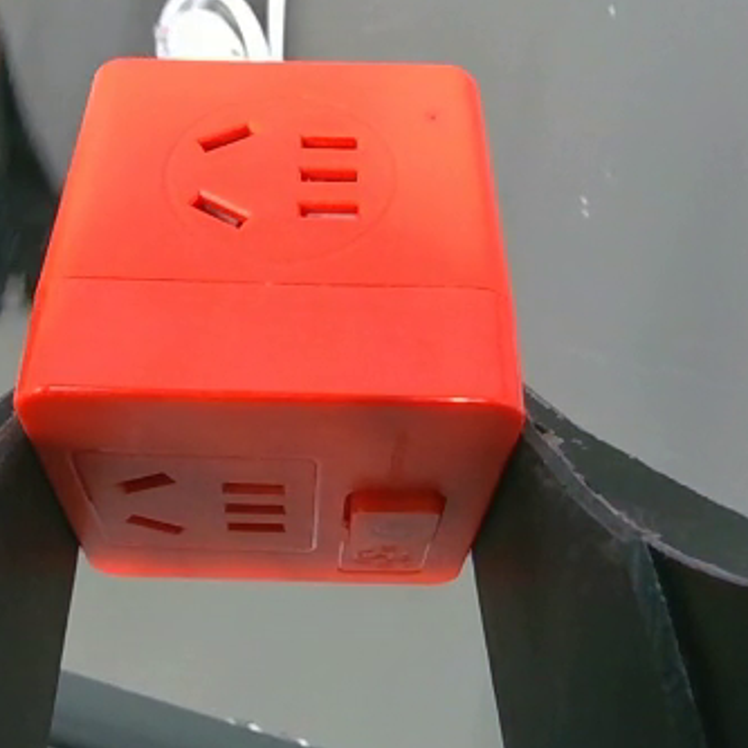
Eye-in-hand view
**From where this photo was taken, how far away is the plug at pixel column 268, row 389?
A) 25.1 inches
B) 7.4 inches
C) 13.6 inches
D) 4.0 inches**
D

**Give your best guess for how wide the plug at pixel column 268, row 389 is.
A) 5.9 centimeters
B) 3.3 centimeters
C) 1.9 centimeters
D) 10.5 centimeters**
A

